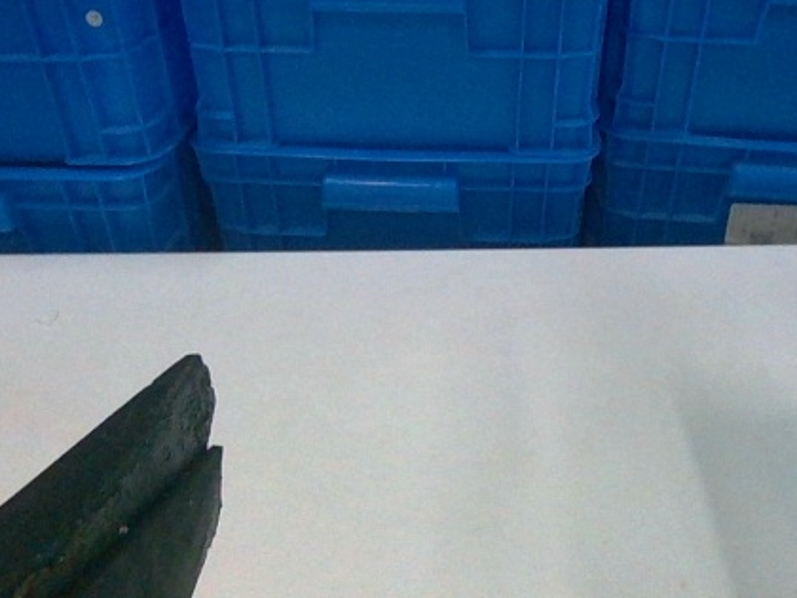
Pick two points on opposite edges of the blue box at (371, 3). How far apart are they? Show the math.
Actual span ≈ 29.1 cm
Opposite edges: (183, 3), (606, 3)
Span in the image = 606 − 183 = 423 px
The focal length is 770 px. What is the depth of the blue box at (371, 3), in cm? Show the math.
Distance = focal length × actual span ÷ span in the image = 770 × 29.1 ÷ 423 = 53.0 cm
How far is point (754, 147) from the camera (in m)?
0.61
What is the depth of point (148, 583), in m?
0.08
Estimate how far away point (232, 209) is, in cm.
61.4
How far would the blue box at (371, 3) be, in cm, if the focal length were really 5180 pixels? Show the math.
Distance = focal length × actual span ÷ span in the image = 5180 × 29.1 ÷ 423 = 356.4 cm
